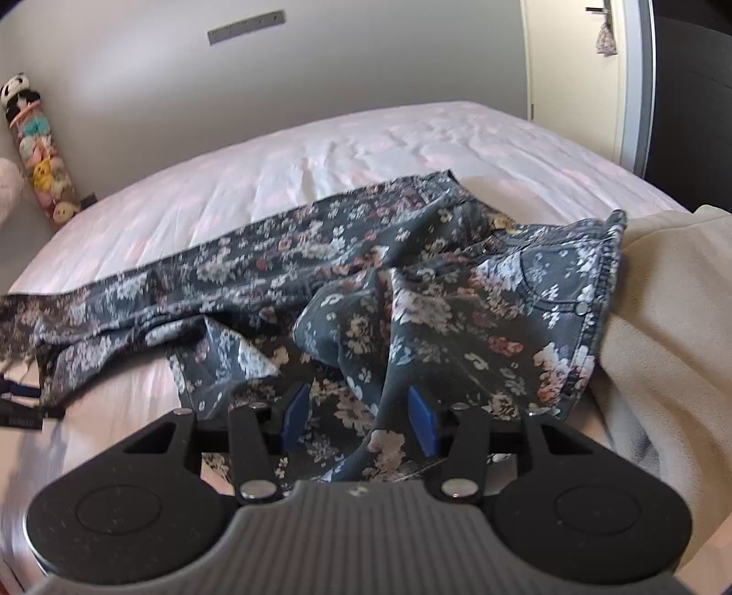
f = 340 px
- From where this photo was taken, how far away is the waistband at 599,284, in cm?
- around 18.1 cm
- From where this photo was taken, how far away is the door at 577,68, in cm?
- around 115.7 cm
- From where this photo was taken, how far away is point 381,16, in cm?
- around 130.5 cm
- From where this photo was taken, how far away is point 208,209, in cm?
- around 59.6 cm
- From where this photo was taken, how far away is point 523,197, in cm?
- around 44.2 cm
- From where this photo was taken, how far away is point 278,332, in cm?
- around 29.3 cm
